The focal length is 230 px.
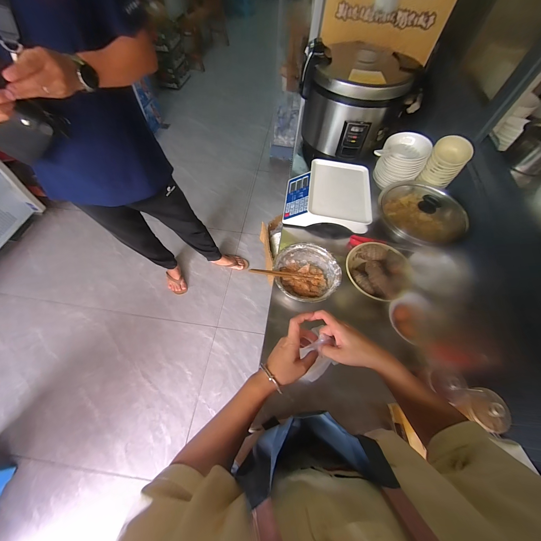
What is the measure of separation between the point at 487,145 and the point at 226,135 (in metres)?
2.123

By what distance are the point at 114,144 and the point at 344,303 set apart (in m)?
0.875

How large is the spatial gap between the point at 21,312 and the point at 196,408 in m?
1.257

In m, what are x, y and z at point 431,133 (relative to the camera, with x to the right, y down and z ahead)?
(0.721, -0.617, 1.045)

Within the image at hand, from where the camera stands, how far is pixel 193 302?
4.946 feet

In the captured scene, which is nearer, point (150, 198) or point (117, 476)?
point (150, 198)

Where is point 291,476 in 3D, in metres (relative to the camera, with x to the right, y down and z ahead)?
(0.024, 0.228, 0.259)

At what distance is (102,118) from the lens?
64.6 centimetres

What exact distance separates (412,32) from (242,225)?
51.96 inches

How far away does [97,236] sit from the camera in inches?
66.24

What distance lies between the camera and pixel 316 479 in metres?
0.251

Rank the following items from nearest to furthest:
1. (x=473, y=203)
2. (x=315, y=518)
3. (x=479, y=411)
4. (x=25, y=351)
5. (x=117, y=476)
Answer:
(x=315, y=518), (x=479, y=411), (x=473, y=203), (x=117, y=476), (x=25, y=351)

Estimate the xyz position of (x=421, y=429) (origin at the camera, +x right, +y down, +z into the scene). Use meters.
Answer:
(0.235, 0.248, 0.364)

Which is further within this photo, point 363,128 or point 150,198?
point 150,198

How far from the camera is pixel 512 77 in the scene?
63.4 centimetres

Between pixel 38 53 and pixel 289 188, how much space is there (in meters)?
0.702

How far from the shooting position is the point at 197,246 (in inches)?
54.86

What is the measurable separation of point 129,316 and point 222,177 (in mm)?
1318

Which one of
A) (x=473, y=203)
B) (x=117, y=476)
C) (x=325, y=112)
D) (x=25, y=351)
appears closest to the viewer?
(x=473, y=203)

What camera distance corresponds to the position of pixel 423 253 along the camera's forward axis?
76.6 centimetres

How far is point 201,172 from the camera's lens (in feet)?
6.588

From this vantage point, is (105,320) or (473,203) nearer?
(473,203)

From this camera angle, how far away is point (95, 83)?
0.565 meters
